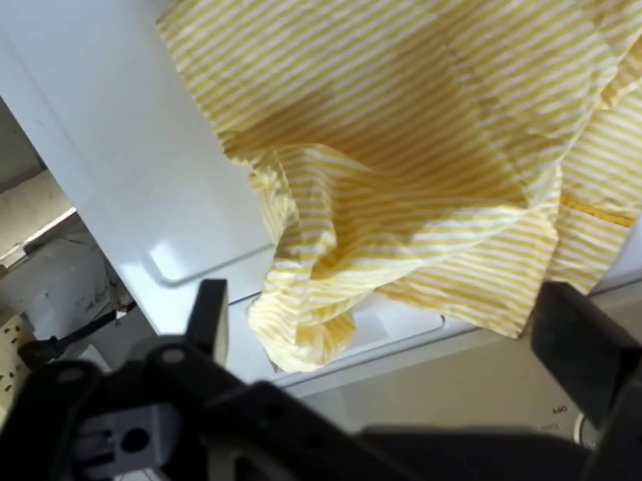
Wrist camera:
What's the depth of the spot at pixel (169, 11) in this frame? 42.9 centimeters
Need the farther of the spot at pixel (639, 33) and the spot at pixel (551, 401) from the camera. The spot at pixel (551, 401)
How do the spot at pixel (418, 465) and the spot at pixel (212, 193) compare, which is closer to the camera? The spot at pixel (418, 465)
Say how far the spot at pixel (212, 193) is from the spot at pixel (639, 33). 32.4 centimeters
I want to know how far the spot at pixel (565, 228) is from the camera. 45.5 centimeters
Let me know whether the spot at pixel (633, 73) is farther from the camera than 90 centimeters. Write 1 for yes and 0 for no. 0
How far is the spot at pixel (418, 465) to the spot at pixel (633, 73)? 39.0 centimeters
